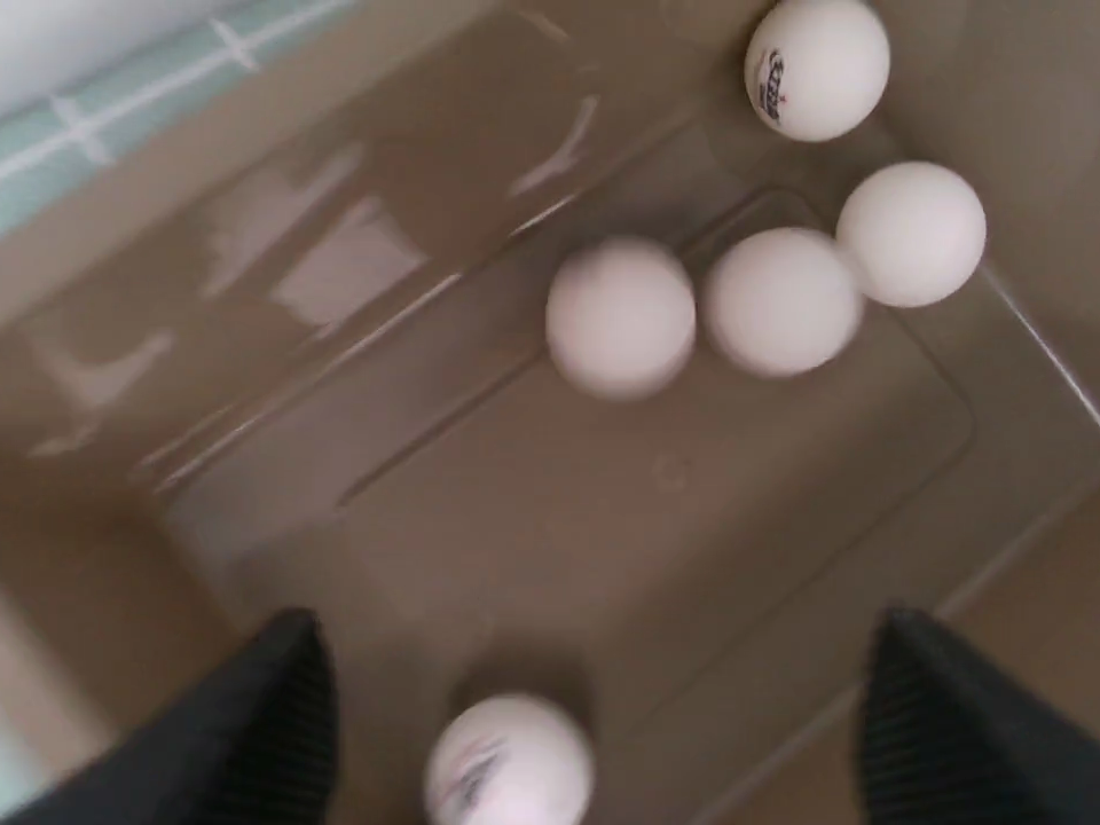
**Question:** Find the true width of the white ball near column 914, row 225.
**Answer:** About 37 mm across.

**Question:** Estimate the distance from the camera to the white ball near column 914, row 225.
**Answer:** I'd say 271 mm.

